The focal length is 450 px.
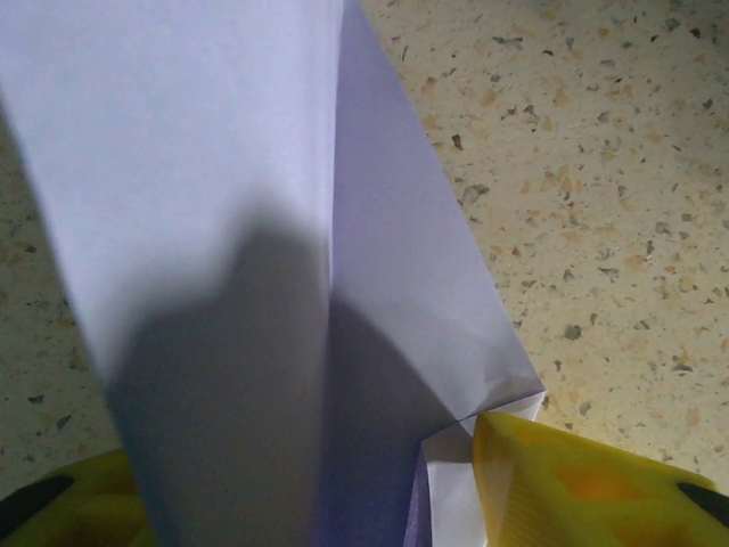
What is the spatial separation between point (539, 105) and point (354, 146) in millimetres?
42

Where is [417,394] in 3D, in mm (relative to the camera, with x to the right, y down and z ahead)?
(11, 26, 94)

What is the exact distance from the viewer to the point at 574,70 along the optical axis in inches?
3.89

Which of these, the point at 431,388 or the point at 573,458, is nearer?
the point at 573,458

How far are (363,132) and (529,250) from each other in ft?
0.14

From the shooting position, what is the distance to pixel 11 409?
9.5 centimetres

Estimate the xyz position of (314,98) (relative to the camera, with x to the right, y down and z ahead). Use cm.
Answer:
(-1.1, -3.8, 9.6)

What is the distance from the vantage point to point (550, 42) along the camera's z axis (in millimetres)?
99

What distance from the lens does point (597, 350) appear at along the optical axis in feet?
0.31

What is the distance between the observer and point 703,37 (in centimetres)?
9.9

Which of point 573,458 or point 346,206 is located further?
point 346,206

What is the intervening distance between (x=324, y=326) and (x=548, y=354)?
4.8 centimetres

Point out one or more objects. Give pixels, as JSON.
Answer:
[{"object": "paper plane", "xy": [275, 228]}]

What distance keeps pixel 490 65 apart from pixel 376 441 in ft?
0.28

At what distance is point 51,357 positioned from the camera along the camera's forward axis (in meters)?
0.10

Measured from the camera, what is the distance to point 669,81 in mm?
99

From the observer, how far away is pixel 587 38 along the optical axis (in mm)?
99
